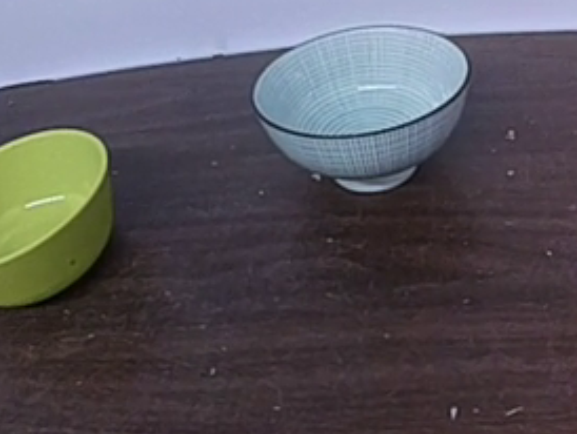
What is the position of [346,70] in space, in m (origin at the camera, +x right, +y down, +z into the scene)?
(0.032, -0.083, 0.401)

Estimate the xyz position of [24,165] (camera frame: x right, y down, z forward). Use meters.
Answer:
(-0.157, -0.032, 0.405)

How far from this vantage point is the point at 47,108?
1.806 ft

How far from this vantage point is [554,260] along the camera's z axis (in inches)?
12.31

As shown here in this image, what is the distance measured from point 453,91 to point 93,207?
18.2 cm

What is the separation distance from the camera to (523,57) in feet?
1.495

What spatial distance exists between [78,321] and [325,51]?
0.653 feet

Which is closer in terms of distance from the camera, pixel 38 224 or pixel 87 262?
pixel 87 262

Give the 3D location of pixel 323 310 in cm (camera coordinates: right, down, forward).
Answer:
(1.6, 4.2, 32.1)

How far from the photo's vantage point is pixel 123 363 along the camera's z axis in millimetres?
322

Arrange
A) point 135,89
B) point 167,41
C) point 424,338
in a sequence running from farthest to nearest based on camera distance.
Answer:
1. point 167,41
2. point 135,89
3. point 424,338

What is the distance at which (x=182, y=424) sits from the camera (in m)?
0.289

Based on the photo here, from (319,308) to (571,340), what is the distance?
0.113 meters

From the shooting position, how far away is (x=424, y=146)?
1.092 feet

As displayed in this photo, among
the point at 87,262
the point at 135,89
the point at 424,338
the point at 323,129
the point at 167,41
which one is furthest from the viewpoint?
the point at 167,41

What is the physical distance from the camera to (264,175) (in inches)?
16.17

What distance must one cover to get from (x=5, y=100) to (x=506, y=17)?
1.370 ft

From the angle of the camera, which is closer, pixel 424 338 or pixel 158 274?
pixel 424 338

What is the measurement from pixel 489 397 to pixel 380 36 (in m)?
0.219

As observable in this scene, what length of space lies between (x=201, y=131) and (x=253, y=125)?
0.035 metres

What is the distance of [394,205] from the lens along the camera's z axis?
0.366 m

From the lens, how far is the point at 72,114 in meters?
0.530
